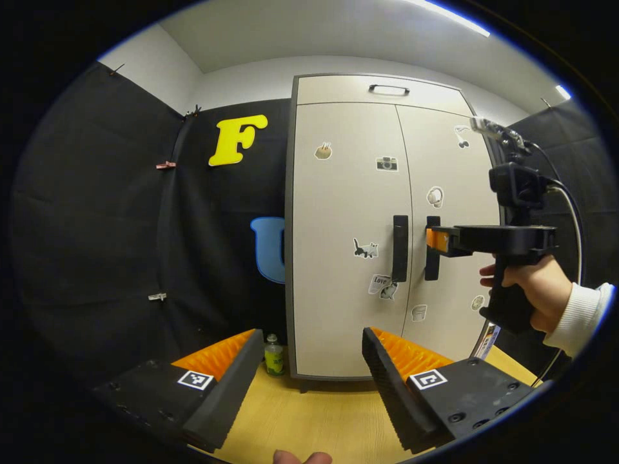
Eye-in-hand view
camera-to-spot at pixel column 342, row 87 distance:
426 mm.
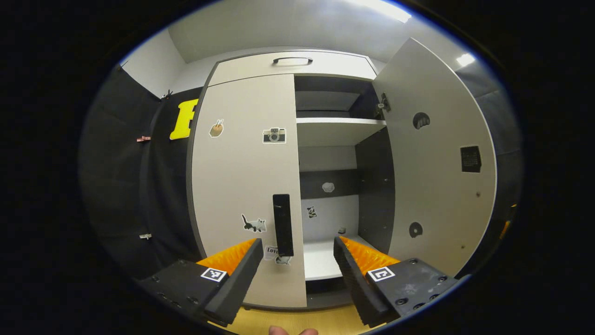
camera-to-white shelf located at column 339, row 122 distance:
345 mm.
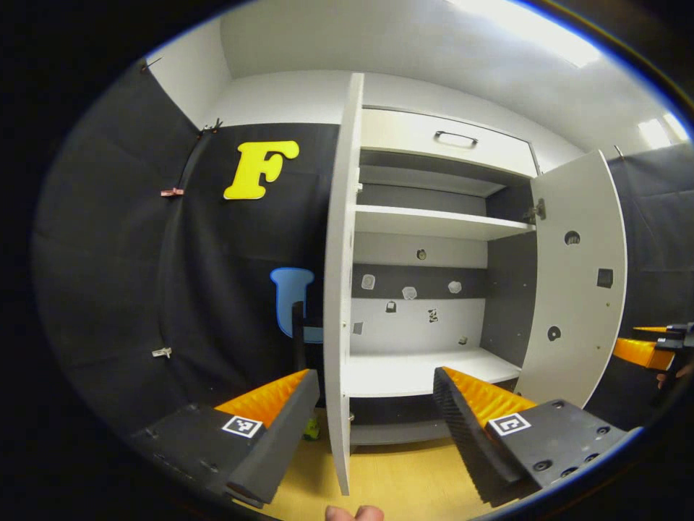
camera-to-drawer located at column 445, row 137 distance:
472 mm.
